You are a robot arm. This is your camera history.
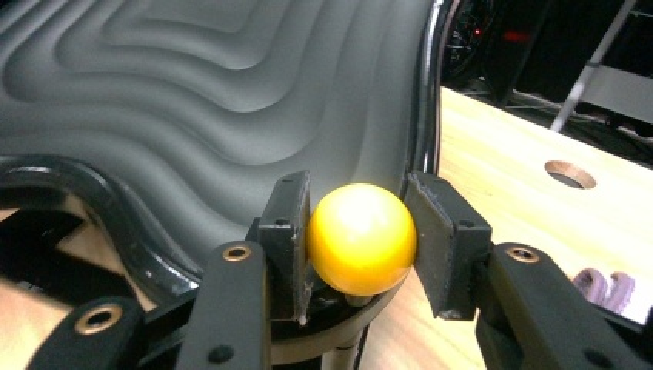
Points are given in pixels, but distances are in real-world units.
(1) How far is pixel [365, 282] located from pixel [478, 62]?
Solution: 211.4 cm.
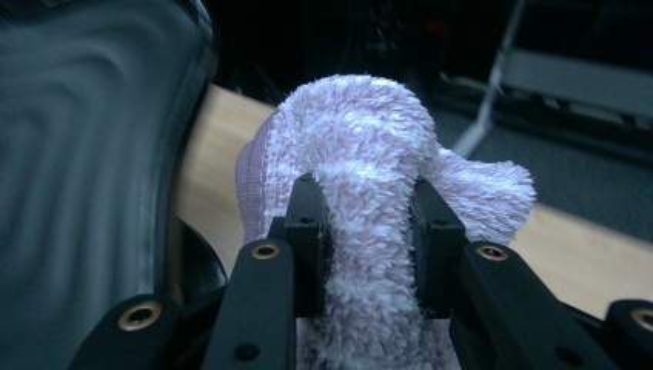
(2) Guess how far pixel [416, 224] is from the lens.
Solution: 8.4 cm.
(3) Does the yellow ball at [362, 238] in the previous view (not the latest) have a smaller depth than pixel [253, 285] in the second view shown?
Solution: No.
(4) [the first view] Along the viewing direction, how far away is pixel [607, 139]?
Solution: 160.4 cm.
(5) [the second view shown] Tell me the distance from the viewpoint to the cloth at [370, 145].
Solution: 9.7 cm.
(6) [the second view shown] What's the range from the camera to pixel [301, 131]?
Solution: 12.2 cm.
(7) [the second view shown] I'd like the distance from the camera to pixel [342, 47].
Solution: 146.2 cm.
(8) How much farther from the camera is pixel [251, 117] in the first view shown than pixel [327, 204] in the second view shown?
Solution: 9.2 cm.
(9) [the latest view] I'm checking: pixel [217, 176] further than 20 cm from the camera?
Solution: Yes.
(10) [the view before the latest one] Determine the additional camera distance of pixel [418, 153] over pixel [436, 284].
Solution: 6.8 cm.
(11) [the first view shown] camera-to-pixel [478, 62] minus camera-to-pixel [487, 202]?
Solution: 157.0 cm.
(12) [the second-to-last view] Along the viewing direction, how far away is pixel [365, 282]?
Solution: 8.4 cm.
